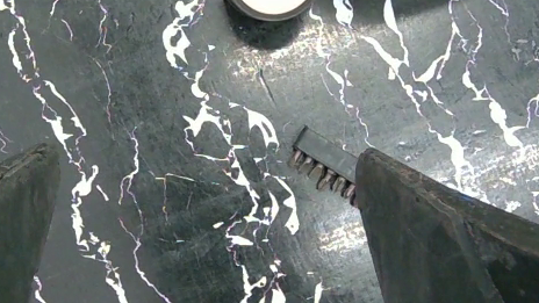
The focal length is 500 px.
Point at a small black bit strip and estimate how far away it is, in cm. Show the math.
Location: (322, 161)
Edge pixels: (316, 186), (339, 146)
Size in the image = √((339 − 316)² + (186 − 146)²) = 46 px
True size ≈ 2.8 cm
Depth = focal length × true size ÷ size in the image = 500 × 2.8 ÷ 46 = 30.4 cm
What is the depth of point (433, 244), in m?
0.098
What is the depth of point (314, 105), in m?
0.306
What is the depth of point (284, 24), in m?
0.313
